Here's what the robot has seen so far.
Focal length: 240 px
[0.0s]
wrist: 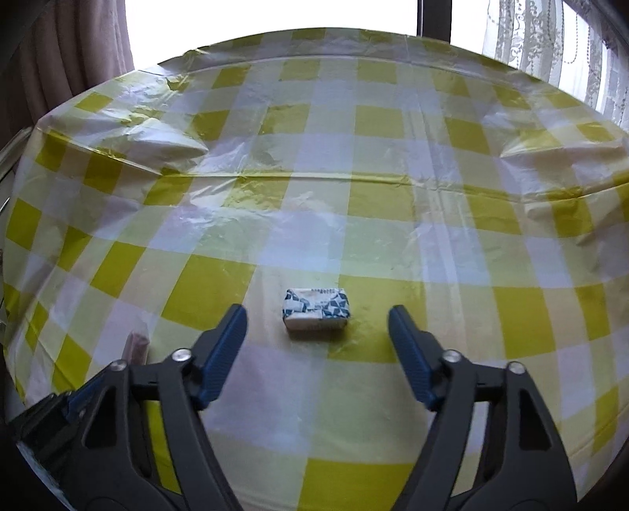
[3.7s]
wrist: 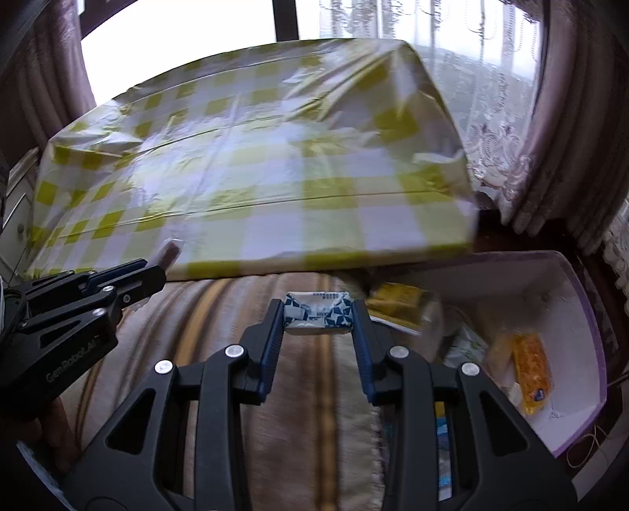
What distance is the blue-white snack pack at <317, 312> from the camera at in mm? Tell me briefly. Close to 113 millimetres.
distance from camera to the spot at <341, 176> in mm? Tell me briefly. Around 276 millimetres.
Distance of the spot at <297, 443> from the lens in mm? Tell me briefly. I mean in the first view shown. That's 87 millimetres.
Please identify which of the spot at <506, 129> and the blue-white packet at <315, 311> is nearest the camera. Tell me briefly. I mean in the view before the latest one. It's the blue-white packet at <315, 311>.
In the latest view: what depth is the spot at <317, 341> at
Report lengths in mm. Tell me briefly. Somewhere near 142 millimetres.
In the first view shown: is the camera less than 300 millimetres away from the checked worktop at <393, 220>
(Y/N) Y
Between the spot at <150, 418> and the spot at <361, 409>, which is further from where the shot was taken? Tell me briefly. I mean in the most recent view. Farther: the spot at <361, 409>
